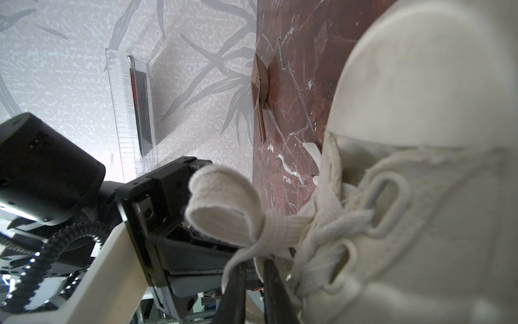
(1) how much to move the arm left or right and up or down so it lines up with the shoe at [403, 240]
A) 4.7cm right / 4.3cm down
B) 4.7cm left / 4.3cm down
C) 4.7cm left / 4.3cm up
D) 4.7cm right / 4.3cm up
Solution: D
